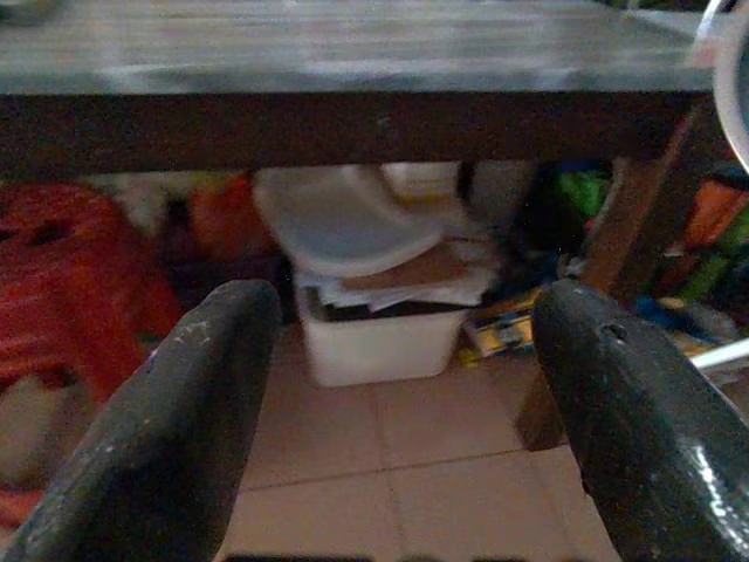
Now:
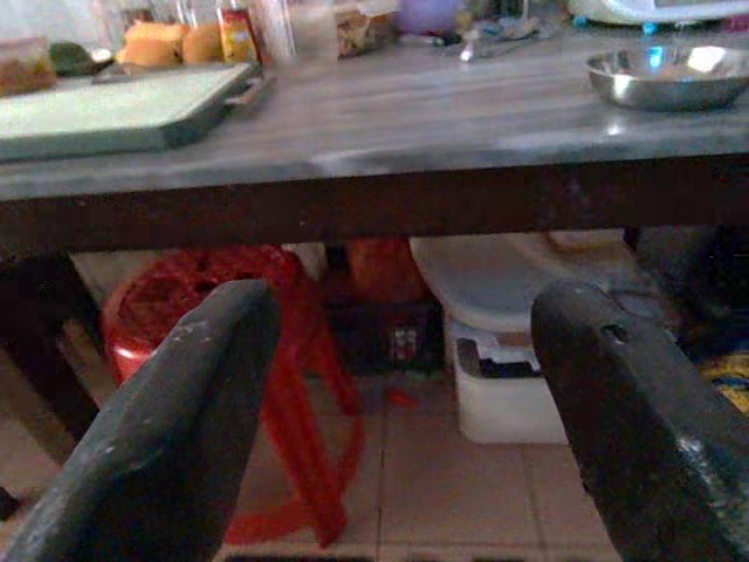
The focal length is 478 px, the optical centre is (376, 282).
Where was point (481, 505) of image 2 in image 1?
[332, 444]
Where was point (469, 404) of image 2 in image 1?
[317, 350]
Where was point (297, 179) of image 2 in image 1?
[82, 95]
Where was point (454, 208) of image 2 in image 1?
[264, 135]
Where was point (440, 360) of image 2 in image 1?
[288, 310]
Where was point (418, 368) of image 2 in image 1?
hidden
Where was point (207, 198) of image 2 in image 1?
out of view
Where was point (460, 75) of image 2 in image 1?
[284, 7]
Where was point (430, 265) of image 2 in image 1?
[274, 215]
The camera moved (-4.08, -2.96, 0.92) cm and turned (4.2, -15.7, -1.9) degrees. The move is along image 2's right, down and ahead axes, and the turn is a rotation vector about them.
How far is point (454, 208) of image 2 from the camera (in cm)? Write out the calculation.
Same point in image 1: (264, 135)
Lens distortion: small
Without the rotation = (264, 135) rotated by (-4.2, 15.7, 1.9) degrees = (402, 174)
Parallax in x = 402 - 454 = -52 px
Pixels from centre = 402 - 376 = 26 px
Depth = (focal length * move right - pixels from centre * move ahead) / parallax = (478 * (-4.08) - 26 * 0.92) / (-52) = (-1950.24 - 23.92) / (-52) = -1974.16 / (-52) = 38.0 cm
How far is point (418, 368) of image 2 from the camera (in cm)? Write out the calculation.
Same point in image 1: hidden, so can't triangulate
Estimated depth: about 106.0 cm
